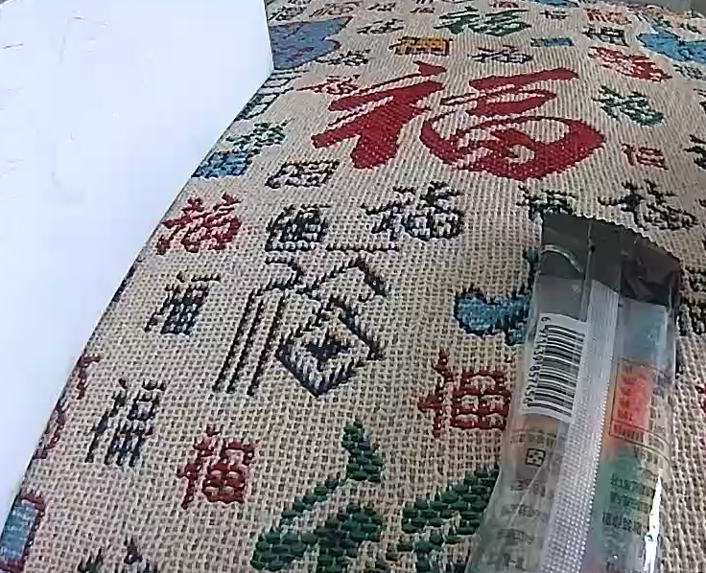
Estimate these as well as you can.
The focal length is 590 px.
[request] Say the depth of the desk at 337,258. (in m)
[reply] 0.181 meters
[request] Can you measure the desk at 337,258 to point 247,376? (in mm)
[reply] 49 millimeters
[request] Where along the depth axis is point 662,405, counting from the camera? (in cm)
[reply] 11.9 centimeters
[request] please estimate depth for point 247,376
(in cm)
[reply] 15.1 centimeters
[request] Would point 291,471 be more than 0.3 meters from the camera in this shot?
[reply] no
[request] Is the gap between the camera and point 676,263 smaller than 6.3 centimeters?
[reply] no
